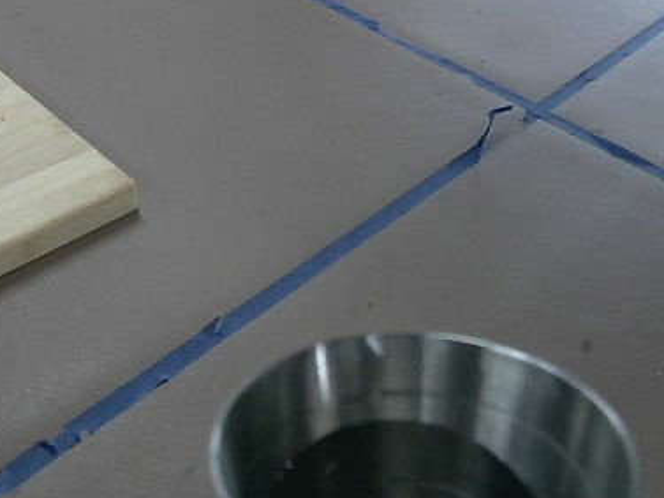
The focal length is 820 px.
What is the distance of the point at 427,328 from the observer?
0.37 metres

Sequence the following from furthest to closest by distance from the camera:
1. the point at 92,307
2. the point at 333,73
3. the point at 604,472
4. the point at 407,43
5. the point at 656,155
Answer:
1. the point at 407,43
2. the point at 333,73
3. the point at 656,155
4. the point at 92,307
5. the point at 604,472

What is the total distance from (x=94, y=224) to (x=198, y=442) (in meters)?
0.13

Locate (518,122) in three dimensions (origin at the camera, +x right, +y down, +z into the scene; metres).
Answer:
(0.113, -0.077, 0.495)

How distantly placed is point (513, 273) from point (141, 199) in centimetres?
18.8

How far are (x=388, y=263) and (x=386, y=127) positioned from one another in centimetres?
11.5

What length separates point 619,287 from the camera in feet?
1.30

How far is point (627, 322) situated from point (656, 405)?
0.05 metres

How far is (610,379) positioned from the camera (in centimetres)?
35.4

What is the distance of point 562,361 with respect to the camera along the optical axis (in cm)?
35.8

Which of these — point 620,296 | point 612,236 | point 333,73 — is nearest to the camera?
point 620,296

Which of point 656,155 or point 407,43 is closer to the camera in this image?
point 656,155

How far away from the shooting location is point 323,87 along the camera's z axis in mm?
505

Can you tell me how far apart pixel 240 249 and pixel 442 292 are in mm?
98

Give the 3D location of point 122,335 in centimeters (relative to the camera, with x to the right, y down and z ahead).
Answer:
(-8.9, 3.7, 34.8)

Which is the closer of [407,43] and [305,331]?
[305,331]

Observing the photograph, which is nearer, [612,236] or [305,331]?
[305,331]

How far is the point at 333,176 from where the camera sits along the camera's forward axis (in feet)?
1.44

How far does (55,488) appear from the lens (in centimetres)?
29.4

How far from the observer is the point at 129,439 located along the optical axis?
1.021 feet

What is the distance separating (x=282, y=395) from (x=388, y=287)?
0.19m

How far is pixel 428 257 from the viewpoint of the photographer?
0.40m

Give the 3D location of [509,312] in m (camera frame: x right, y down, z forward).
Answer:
(0.082, 0.029, 0.378)
